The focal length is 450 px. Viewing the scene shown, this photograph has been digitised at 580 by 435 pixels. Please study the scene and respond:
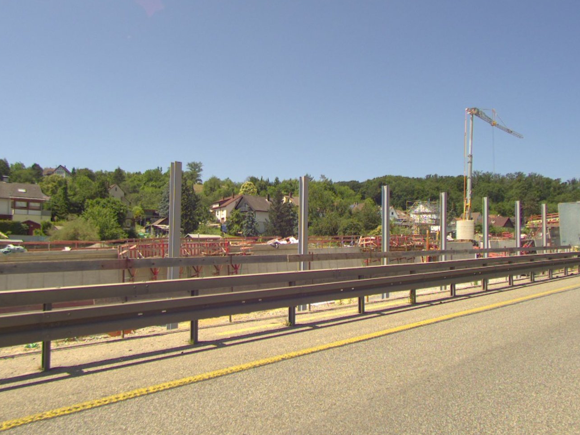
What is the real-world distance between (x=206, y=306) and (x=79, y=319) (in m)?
10.4

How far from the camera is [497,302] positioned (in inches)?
412

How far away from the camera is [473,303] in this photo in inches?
411

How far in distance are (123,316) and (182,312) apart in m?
4.90

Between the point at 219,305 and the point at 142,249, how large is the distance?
9215mm

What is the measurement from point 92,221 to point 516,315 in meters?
67.4

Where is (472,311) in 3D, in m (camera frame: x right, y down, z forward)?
(3.60, 1.81, 9.24)

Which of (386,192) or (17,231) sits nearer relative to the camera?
(386,192)

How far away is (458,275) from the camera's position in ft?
37.3

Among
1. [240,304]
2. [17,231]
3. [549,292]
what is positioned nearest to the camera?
[549,292]

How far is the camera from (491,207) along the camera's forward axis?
25913 mm

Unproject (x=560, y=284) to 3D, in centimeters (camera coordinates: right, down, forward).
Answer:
(837, 202, 1473)

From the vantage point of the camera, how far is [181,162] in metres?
11.6

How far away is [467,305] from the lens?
32.7 feet

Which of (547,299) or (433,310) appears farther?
(547,299)

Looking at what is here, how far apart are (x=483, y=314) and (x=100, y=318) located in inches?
1088

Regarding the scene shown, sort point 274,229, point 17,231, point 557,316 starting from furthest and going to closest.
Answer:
1. point 274,229
2. point 17,231
3. point 557,316

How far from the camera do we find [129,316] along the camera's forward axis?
104ft

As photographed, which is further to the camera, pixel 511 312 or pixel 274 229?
pixel 274 229

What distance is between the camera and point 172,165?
1167cm

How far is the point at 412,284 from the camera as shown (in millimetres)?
9719

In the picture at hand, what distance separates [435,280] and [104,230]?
204 ft

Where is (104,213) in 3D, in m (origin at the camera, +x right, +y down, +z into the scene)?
(-29.97, -0.66, 69.40)
